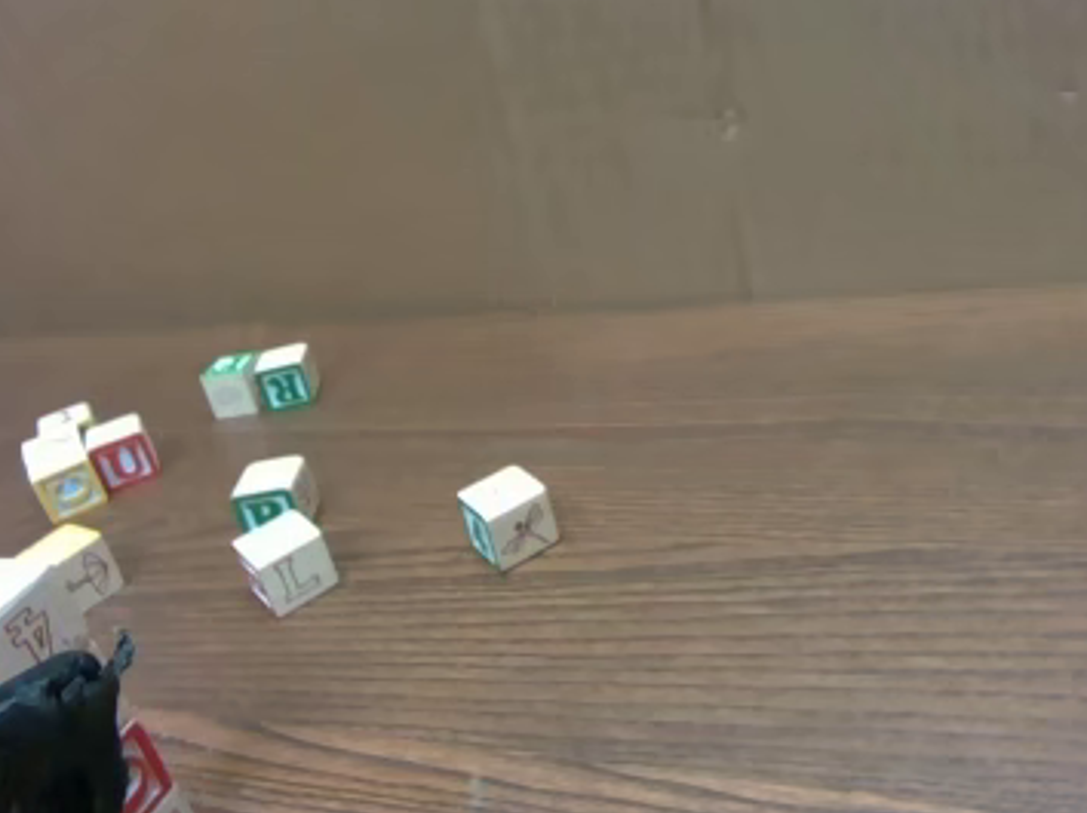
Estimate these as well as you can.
Is the bird cube @ column 508, row 504's width bigger than 3.1 inches?
No
Guess how far the number cube @ column 274, row 489 is from the lens. I need it in inches. Round it.
19
need distance the bird cube @ column 508, row 504 to the number cube @ column 274, row 489
I need it in inches. Round it.
5
